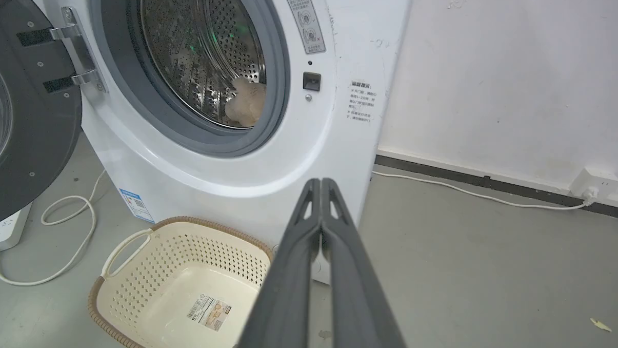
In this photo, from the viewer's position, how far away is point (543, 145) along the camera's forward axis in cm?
72.2

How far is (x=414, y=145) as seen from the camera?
86.8 centimetres

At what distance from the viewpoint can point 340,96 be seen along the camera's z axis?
29.5cm

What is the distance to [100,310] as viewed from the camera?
1.362 feet

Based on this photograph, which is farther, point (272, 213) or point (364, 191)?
point (272, 213)

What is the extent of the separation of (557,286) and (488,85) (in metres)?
0.556

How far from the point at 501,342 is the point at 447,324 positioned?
11.2 centimetres

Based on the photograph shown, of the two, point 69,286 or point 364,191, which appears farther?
point 69,286

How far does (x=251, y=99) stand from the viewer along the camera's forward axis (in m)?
0.595

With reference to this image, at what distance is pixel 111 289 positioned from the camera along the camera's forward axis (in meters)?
0.461

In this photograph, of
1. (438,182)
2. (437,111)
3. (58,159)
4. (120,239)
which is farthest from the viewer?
(438,182)

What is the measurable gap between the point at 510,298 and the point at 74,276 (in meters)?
1.069

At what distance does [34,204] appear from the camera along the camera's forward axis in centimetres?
78.6

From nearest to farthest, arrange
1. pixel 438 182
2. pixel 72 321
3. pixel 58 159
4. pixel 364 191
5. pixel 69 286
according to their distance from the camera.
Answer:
pixel 364 191
pixel 58 159
pixel 72 321
pixel 69 286
pixel 438 182

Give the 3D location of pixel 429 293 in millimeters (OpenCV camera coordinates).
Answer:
(289, 287, 595)

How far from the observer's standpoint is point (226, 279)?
1.988ft

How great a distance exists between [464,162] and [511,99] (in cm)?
23.9

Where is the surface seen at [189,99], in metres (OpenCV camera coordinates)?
(-0.258, -0.160, 0.542)

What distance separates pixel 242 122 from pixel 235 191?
201 millimetres

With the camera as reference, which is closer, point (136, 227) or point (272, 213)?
point (272, 213)

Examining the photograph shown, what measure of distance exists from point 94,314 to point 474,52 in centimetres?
99.7

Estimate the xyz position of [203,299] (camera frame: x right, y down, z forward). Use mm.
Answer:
(-238, 283, 567)

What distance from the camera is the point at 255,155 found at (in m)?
0.431
